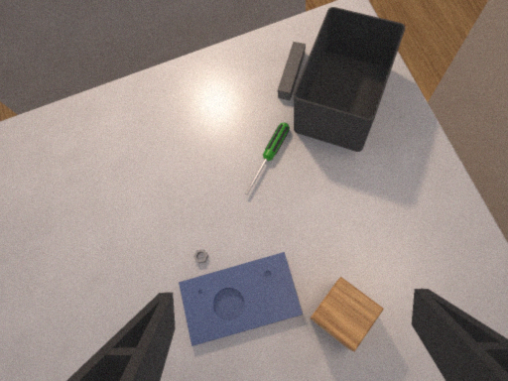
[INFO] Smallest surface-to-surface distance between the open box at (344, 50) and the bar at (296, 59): 1.6 centimetres
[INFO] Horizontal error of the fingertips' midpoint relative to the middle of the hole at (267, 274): 5.1 centimetres
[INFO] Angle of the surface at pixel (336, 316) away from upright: 90°
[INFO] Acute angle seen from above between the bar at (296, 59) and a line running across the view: 73°
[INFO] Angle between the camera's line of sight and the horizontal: 71°
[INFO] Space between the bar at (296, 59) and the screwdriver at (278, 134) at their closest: 3.3 centimetres
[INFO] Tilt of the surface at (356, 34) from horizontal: 90°
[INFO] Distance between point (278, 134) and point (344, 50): 13.1 centimetres
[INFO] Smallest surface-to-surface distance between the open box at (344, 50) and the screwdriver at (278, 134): 0.5 centimetres
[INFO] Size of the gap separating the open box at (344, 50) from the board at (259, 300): 13.3 centimetres
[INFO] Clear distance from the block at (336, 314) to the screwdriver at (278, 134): 12.7 centimetres
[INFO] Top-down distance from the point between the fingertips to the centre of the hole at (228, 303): 6.6 centimetres
